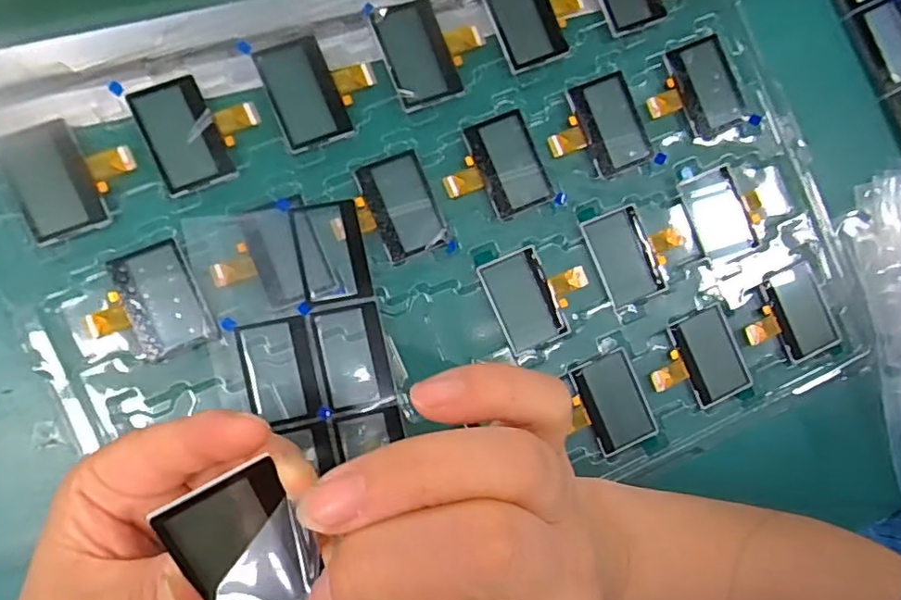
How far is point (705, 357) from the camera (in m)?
0.295
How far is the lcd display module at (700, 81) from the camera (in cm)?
29.8
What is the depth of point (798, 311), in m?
0.302
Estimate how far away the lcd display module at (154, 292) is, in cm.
25.3
